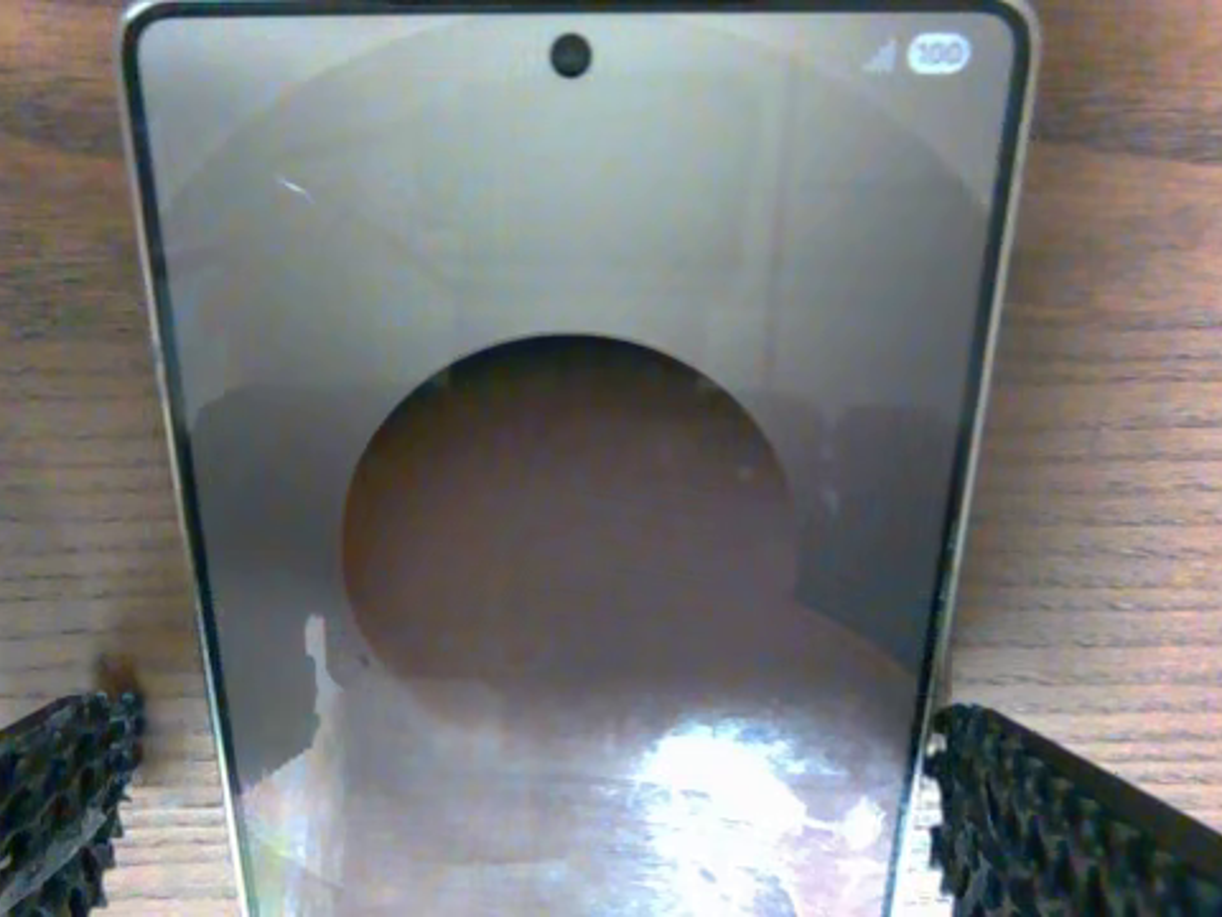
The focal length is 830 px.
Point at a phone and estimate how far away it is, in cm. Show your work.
Pixel: (576, 245)
Edges: (174, 457), (973, 457)
Span in the image = 973 - 174 = 799 px
Real span ~ 7.7 cm
Distance = focal length * real span / span in the image = 830 * 7.7 / 799 = 8.0 cm
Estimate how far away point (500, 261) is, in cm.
7.3
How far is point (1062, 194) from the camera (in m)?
0.08
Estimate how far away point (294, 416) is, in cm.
7.8
